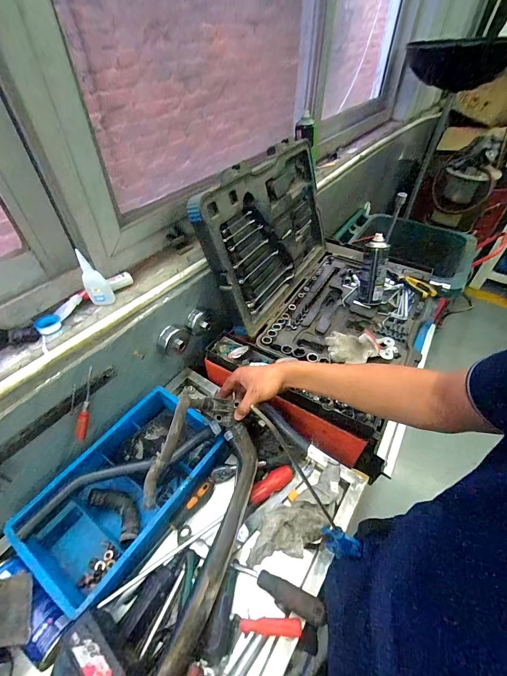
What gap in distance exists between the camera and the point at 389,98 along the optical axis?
167.2cm

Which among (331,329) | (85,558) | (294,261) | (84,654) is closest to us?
(84,654)

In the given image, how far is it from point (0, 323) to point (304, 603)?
0.660 metres

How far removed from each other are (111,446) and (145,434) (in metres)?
0.071

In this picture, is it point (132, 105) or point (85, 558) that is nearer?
point (85, 558)

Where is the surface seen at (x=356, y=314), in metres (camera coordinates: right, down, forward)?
(0.297, -0.069, 0.883)

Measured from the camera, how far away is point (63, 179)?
0.492 m

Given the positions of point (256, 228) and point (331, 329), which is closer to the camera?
point (256, 228)

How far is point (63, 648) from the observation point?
1.351 feet

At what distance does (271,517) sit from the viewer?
0.556 metres

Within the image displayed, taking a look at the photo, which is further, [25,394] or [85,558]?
[85,558]

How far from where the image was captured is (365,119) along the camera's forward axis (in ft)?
5.065

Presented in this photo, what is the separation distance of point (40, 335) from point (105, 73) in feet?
5.252

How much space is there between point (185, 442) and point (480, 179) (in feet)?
6.589

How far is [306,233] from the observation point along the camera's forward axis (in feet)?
3.175

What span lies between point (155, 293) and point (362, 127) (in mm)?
1521

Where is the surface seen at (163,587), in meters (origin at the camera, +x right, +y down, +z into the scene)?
(-0.152, 0.419, 0.513)

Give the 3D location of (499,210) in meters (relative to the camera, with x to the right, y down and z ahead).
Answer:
(1.636, -0.847, 2.029)

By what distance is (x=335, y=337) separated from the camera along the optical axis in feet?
2.561

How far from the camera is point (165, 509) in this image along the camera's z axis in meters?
0.556

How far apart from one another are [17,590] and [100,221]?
0.655 m

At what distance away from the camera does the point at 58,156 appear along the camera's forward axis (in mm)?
472

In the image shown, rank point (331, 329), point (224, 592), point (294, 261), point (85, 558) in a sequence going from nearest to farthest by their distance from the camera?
point (224, 592), point (85, 558), point (331, 329), point (294, 261)
